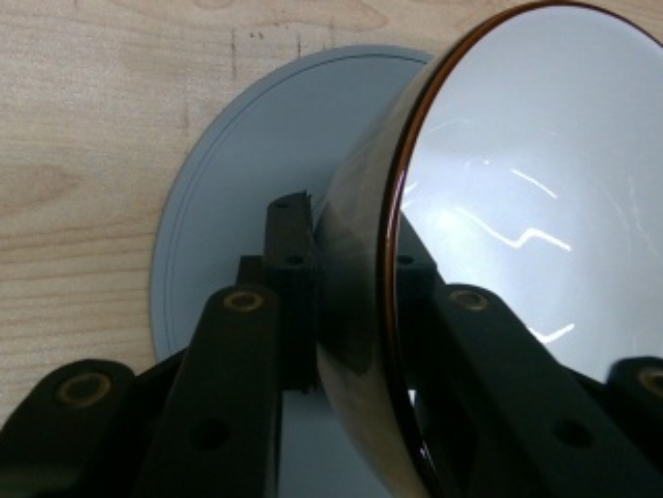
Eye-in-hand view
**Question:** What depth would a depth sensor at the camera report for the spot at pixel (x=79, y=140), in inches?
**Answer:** About 5 inches

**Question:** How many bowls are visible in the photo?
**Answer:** There is one bowl visible.

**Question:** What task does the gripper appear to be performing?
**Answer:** The gripper appears to be holding a bowl by its rim, either lifting it or placing it down.

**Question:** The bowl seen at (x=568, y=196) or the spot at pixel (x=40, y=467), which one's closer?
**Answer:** The spot at pixel (x=40, y=467)

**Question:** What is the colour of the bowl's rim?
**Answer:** Brown

